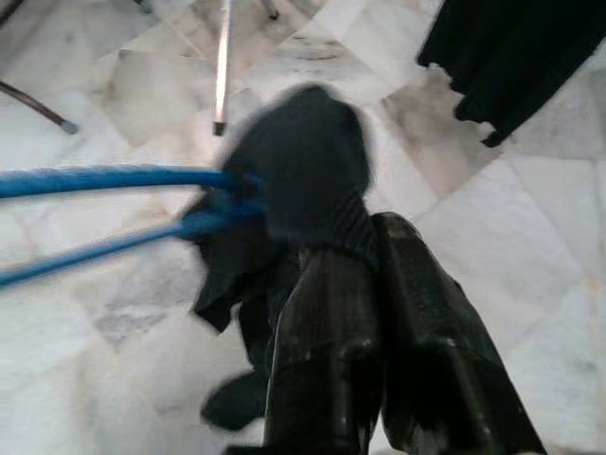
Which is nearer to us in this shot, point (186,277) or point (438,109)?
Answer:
Point (186,277)
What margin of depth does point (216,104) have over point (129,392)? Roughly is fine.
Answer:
About 10 inches
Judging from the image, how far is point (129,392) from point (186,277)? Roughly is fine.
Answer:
About 9 inches
